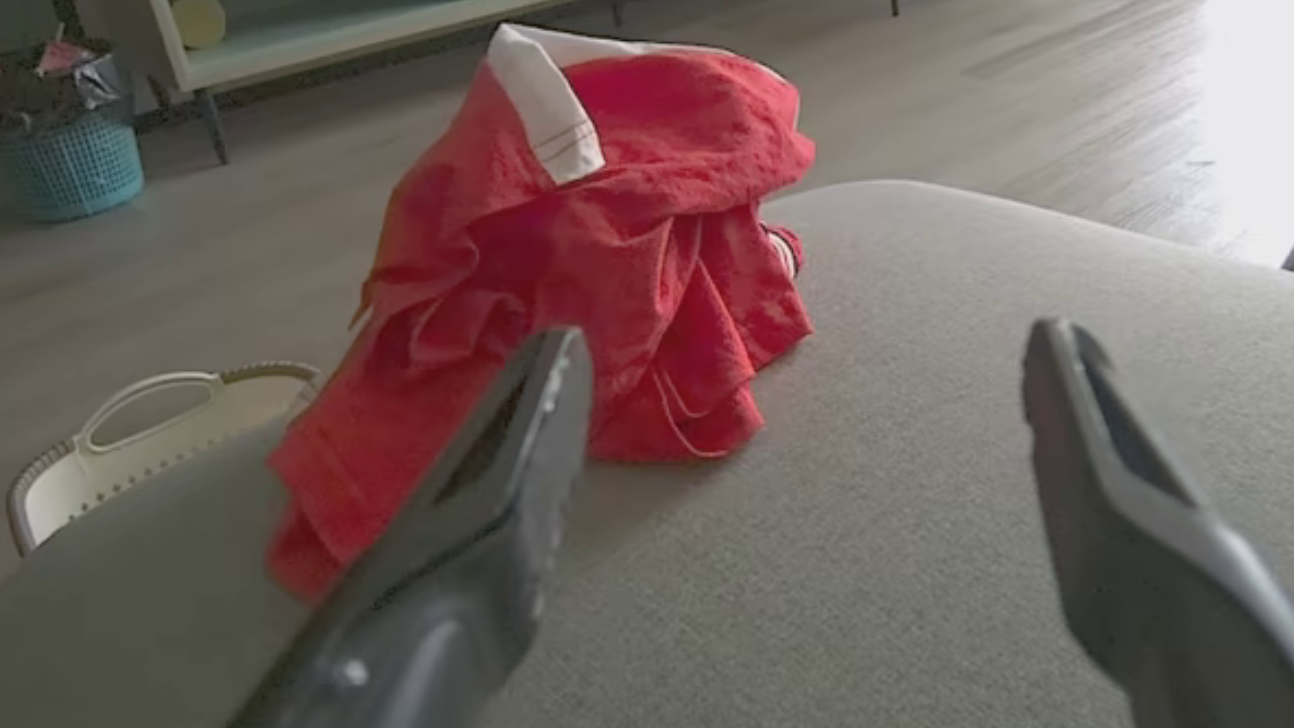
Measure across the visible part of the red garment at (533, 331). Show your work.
Physical size ≈ 14.8 cm
Opposite edges: (377, 259), (752, 432)
Size in the image = sqrt((752 - 377)^2 + (432 - 259)^2) = 413 px
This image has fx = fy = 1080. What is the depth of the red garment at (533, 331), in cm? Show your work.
Distance = focal length * physical size / size in the image = 1080 * 14.8 / 413 = 38.7 cm
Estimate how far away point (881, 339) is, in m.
0.430
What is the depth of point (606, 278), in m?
0.371
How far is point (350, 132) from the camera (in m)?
2.043
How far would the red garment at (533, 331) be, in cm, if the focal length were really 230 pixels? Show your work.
Distance = focal length * physical size / size in the image = 230 * 14.8 / 413 = 8.2 cm
